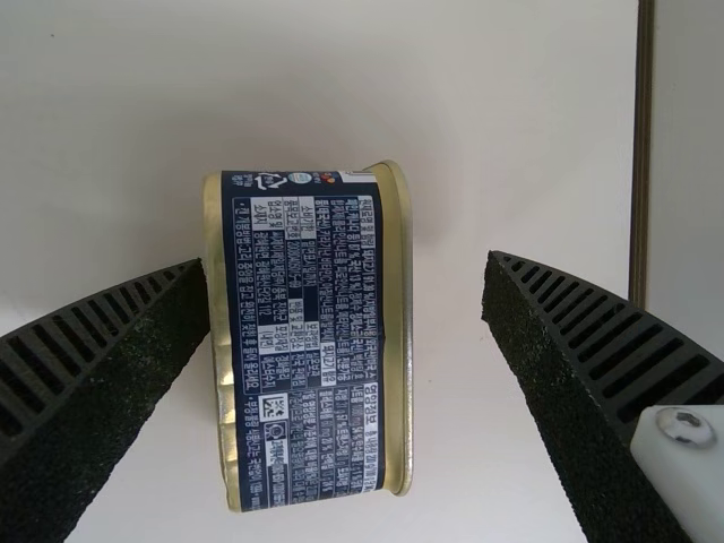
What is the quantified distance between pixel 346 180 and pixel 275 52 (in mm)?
64

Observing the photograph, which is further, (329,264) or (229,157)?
(229,157)

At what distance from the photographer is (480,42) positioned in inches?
6.74

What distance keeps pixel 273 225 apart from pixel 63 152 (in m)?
0.08

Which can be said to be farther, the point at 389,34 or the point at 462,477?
the point at 462,477

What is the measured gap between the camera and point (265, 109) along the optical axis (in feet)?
0.49

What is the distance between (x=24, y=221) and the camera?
13.4cm

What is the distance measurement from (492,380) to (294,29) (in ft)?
0.55

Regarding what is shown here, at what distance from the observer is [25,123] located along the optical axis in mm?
130

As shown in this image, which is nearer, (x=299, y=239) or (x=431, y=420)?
(x=299, y=239)

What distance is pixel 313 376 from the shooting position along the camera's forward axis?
0.11 m

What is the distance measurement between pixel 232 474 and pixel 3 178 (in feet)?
0.36

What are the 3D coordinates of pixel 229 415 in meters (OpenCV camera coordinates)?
(-0.033, 0.036, 0.110)

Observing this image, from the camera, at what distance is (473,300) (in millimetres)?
194

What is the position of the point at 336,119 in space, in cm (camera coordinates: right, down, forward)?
(-0.9, -5.4, 15.7)

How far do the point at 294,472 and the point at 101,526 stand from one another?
95 millimetres

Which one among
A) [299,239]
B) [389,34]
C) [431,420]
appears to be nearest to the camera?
[299,239]

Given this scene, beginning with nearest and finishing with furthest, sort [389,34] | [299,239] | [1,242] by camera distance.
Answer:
[299,239]
[1,242]
[389,34]

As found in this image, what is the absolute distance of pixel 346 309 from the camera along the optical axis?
0.372ft

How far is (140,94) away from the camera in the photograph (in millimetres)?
137

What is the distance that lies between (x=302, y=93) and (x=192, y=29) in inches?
1.51

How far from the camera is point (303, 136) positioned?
0.15m

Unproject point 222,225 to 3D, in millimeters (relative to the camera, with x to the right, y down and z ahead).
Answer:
(-33, -11, 104)
